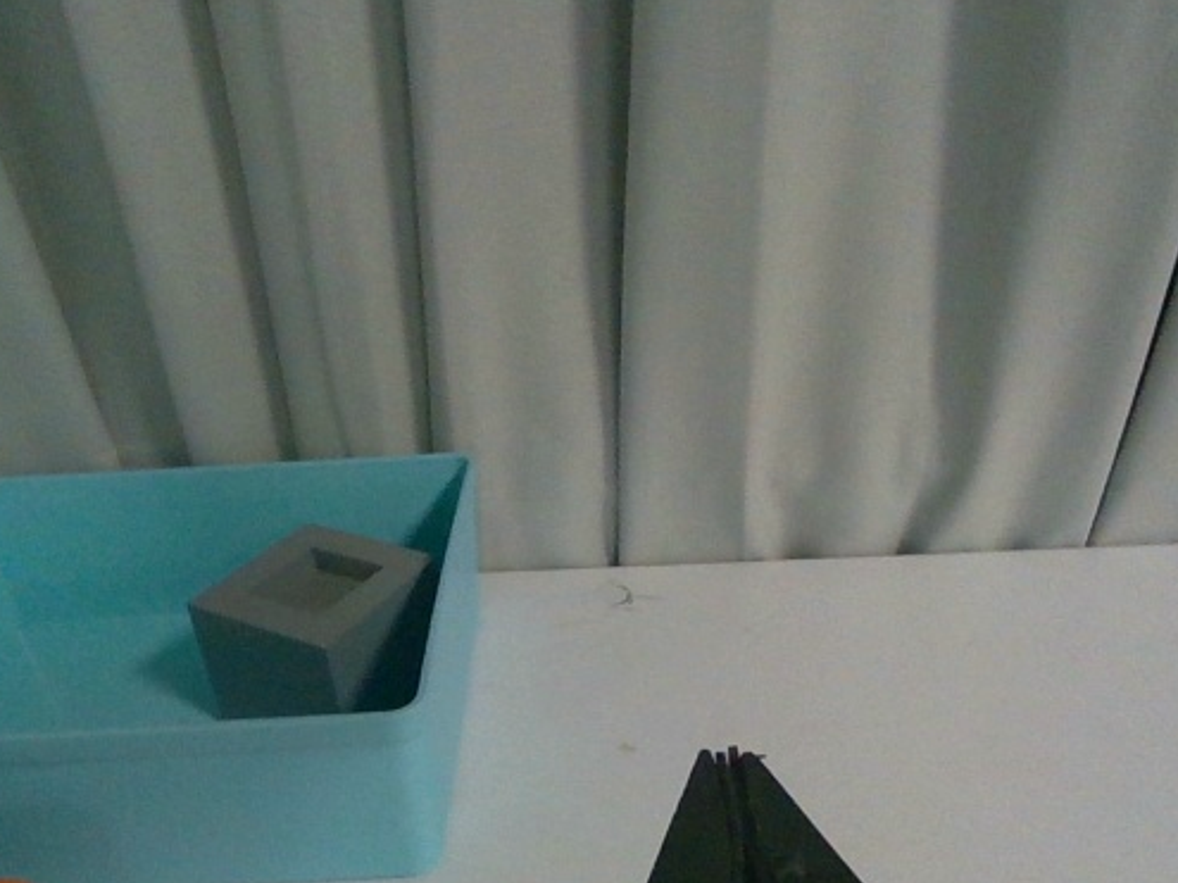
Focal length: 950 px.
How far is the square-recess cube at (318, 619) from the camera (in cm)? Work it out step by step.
Actual size ≈ 10.2 cm
Edges: (196, 626), (401, 615)
Size in pixels = √((401 - 196)² + (626 - 615)²) = 205 px
Depth = focal length × actual size / size in pixels = 950 × 10.2 / 205 = 47.3 cm
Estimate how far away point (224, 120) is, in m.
0.503
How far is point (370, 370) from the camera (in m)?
0.556
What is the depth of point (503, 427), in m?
0.585
